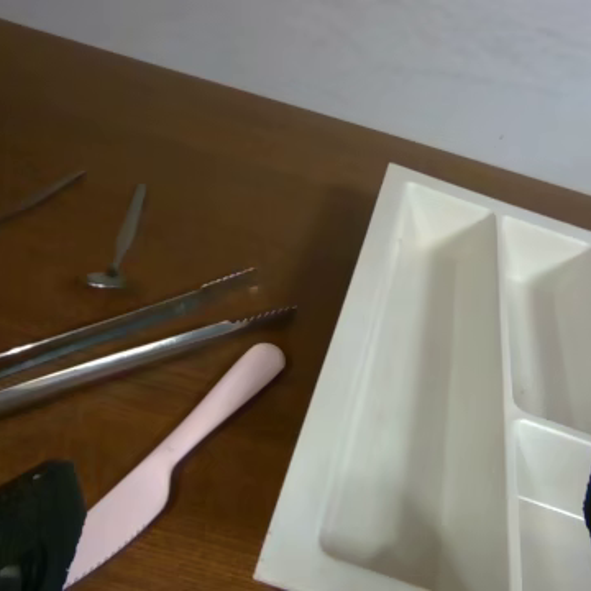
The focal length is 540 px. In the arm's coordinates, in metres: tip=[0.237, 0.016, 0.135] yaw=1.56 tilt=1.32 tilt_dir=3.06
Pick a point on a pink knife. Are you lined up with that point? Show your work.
Pink knife: at (127, 509)
Where the gripper would land, going straight down: below the image
Offset right in the image ~ -0.054 m
Offset up in the image ~ 0.059 m
Image right, in the arm's axes = (cos(yaw), sin(yaw)) = (cos(1.56), sin(1.56)) = (0.011, 1.000)
Image up, in the arm's axes = (-sin(yaw), cos(yaw)) = (-1.000, 0.011)
Move = offset right * image right + offset up * image up = -0.054 * (0.011, 1.000) + 0.059 * (-1.000, 0.011) = (-0.060, -0.053) m
Target = tip + move = (0.237, 0.016) + (-0.060, -0.053) = (0.177, -0.037) m
Length of the move = sqrt((-0.060)**2 + (-0.053)**2) = 0.080 m
Lined up (within 0.02 m)? 0.080 >= 0.02, so no
